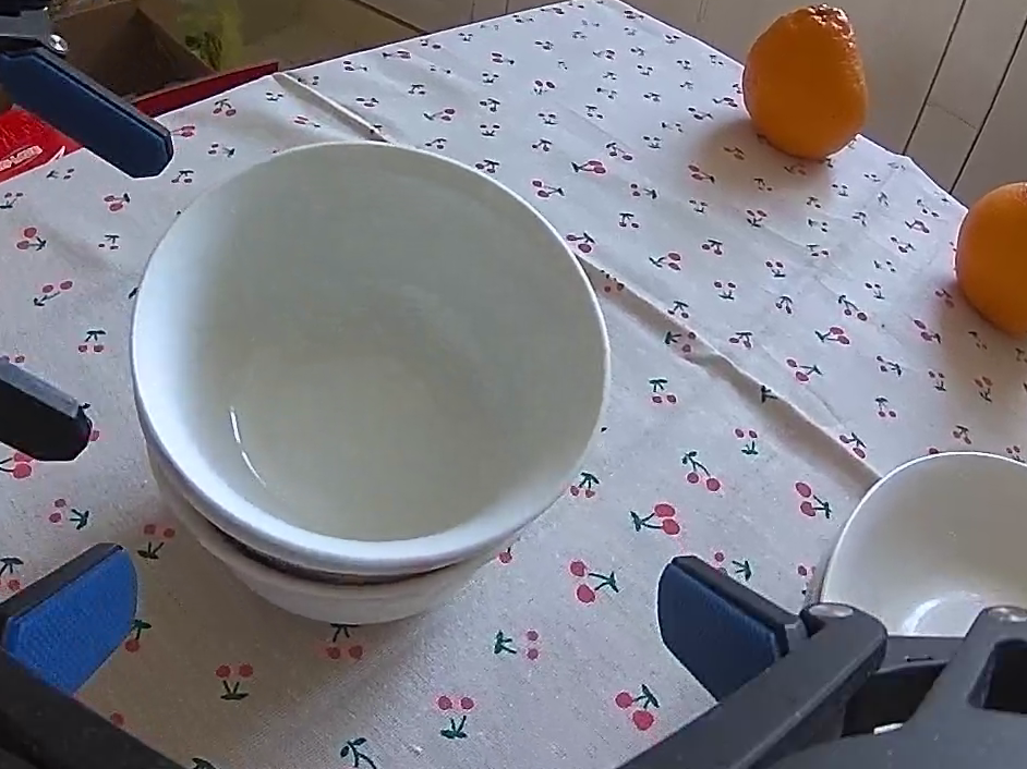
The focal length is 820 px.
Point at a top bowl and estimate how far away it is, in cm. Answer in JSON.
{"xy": [370, 352], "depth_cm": 22.3}
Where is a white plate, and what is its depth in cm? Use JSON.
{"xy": [957, 534], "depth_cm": 23.7}
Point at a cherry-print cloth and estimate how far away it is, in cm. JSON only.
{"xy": [794, 337], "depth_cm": 33.4}
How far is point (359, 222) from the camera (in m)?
0.212
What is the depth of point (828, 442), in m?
0.288
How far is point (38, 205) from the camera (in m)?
0.354
